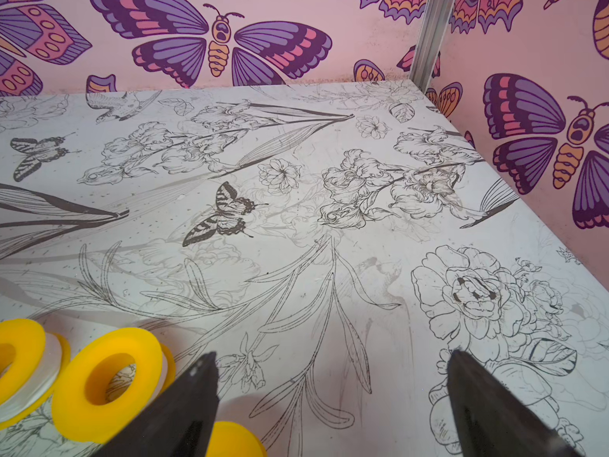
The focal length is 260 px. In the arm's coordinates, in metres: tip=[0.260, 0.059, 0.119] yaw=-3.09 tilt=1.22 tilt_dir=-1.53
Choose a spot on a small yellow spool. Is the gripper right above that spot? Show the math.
Small yellow spool: at (90, 420)
Spot straight below the gripper: (326, 422)
Error right in the picture ~ -0.137 m
Error up in the picture ~ -0.005 m
Picture right, in the arm's axes = (cos(yaw), sin(yaw)) = (cos(-3.09), sin(-3.09)) = (-0.999, -0.052)
Picture up, in the arm's axes = (-sin(yaw), cos(yaw)) = (0.052, -0.999)
Move = error right * picture right + error up * picture up = -0.137 * (-0.999, -0.052) + (-0.005) * (0.052, -0.999) = (0.137, 0.012) m
Target = tip + move = (0.260, 0.059) + (0.137, 0.012) = (0.397, 0.071) m
Length of the move = sqrt(0.137**2 + 0.012**2) = 0.138 m
Lined up (within 0.02 m)? 0.138 >= 0.02, so no
